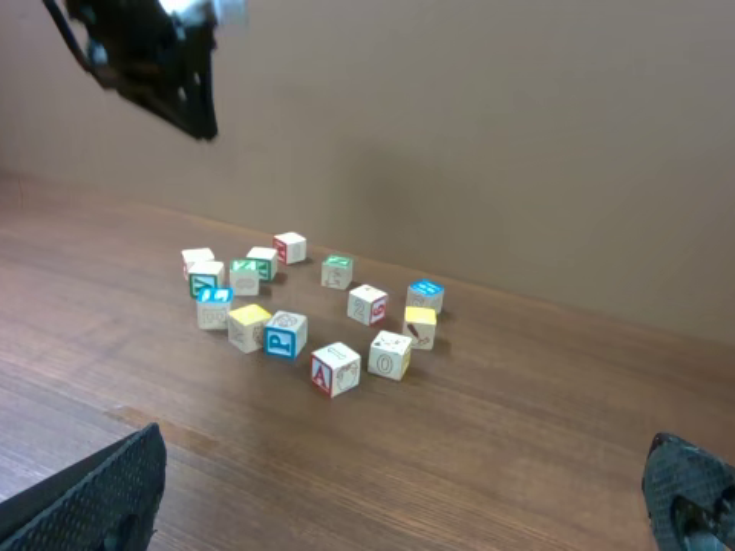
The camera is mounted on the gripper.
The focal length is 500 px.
An arm moving in from the image's right side grabs the first object it reaches horizontally. Which is it, the cream cube @ (418, 316) or the blue-edged cube @ (285, 329)? -> the cream cube
Which piece, left or right, would the blue-edged cube @ (285, 329) land in if the picture were sliced top to bottom at a point between the blue-edged cube @ (285, 329) and the cream cube @ (418, 316)? -> left
